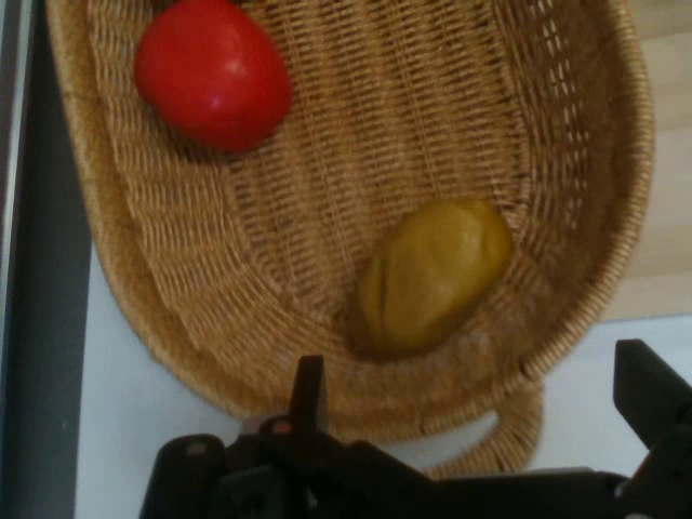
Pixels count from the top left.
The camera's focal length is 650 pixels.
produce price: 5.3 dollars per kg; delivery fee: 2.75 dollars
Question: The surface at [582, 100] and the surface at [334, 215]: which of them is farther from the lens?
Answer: the surface at [334, 215]

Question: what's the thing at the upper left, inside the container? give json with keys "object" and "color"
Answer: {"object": "rounded, shiny item that looks like a tomato", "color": "red"}

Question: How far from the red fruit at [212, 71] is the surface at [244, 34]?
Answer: 1.0 inches

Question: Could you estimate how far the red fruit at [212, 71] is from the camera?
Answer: 12.4 inches

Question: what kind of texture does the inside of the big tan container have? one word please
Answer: woven

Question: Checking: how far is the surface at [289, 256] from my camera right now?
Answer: 14.2 inches

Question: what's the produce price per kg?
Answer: the produce price is 5.3 dollars per kg.

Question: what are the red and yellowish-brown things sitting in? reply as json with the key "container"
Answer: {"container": "wicker basket"}

